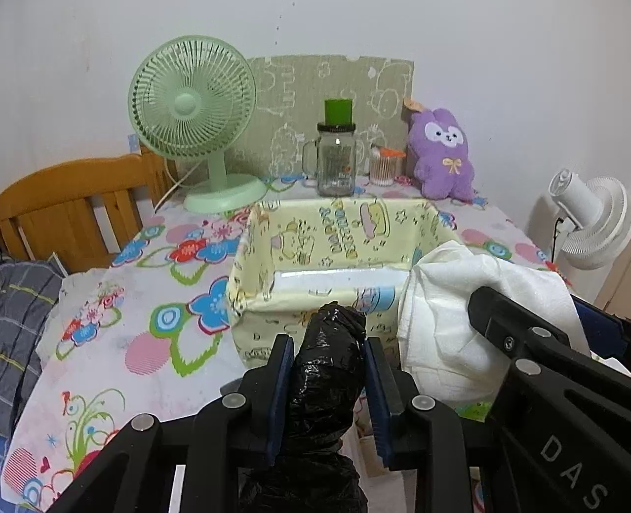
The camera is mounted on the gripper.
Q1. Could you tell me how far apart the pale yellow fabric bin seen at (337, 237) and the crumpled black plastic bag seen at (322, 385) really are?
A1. 25.0 centimeters

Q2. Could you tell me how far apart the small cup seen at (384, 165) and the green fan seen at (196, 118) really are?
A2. 38.0 centimeters

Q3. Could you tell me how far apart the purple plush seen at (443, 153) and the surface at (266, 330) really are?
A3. 51.9 centimeters

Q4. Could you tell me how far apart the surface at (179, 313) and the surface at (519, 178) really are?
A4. 87.3 centimeters

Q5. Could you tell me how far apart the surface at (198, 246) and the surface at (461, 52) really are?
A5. 69.5 centimeters

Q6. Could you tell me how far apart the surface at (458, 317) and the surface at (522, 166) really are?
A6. 81.8 centimeters

